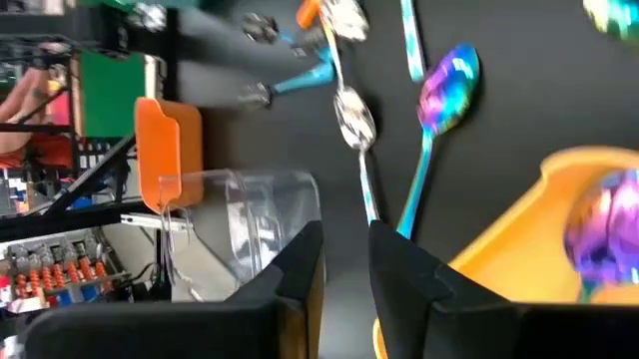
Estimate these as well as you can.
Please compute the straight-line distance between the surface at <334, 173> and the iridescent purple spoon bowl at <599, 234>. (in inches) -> Approximately 9.3 inches.
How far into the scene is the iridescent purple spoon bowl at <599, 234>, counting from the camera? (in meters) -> Approximately 0.182 meters.
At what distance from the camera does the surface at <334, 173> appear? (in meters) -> Approximately 0.369 meters.
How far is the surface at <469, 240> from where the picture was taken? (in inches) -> Approximately 10.4 inches.
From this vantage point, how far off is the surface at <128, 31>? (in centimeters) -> Approximately 61.5 centimeters.
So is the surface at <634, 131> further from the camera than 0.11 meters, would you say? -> Yes.
